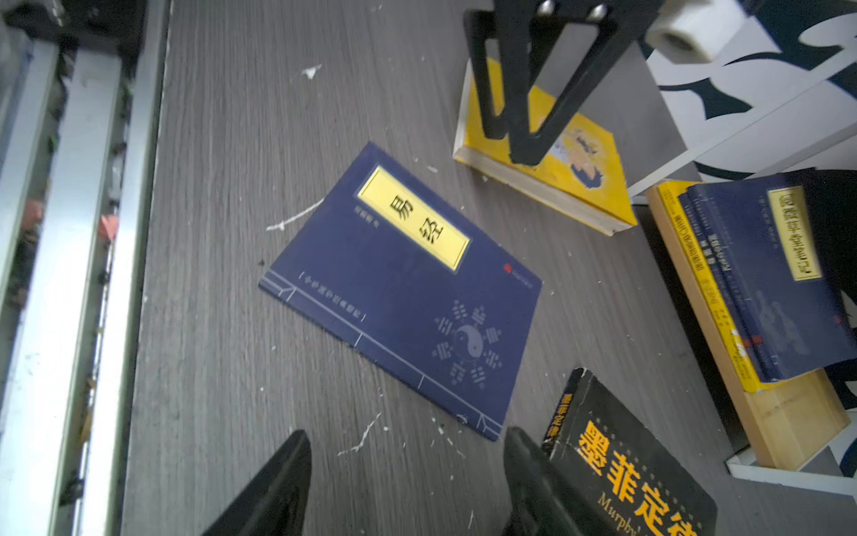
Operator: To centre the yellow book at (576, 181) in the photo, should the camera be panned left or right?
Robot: right
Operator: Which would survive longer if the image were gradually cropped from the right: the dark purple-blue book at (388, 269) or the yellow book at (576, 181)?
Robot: the dark purple-blue book
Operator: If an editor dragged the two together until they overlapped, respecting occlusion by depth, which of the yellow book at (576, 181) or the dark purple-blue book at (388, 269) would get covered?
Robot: the yellow book
